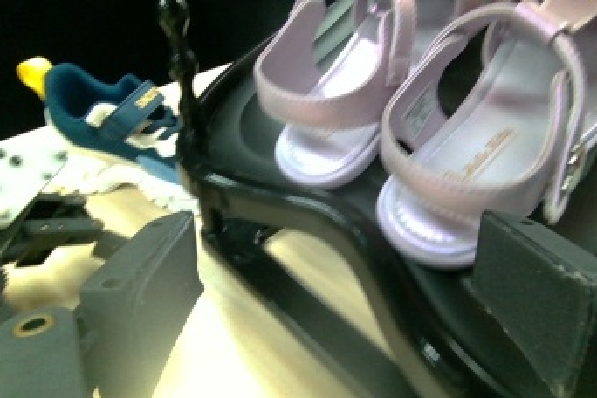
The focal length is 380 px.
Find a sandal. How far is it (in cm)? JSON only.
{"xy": [569, 41], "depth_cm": 11.9}
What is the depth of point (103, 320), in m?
0.06
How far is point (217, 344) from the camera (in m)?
0.24
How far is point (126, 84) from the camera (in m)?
0.34
